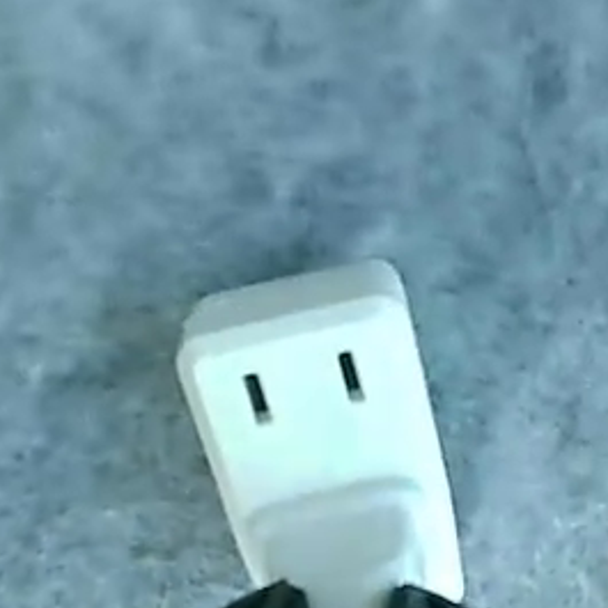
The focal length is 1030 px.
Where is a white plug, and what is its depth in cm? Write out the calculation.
Pixel: (299, 365)
Opposite edges: (236, 532), (448, 482)
Size in pixels = √((448 - 236)² + (532 - 482)²) = 218 px
True size ≈ 2.8 cm
Depth = focal length × true size / size in pixels = 1030 × 2.8 / 218 = 13.2 cm
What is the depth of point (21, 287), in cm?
13.6
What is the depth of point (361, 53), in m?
0.127
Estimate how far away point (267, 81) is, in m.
0.128
